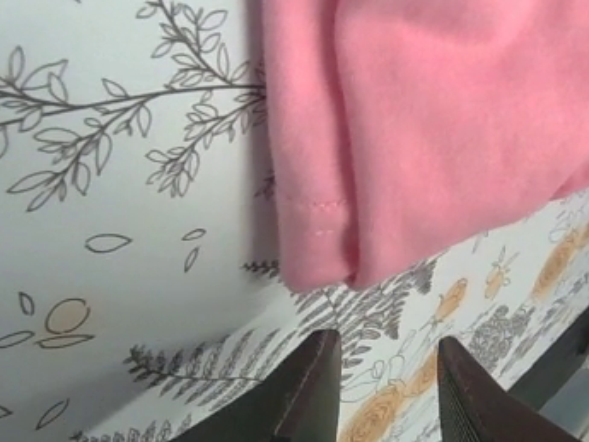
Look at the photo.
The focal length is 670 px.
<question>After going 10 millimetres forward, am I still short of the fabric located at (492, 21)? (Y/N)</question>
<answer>Y</answer>
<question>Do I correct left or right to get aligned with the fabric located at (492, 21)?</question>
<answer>Right, I think.</answer>
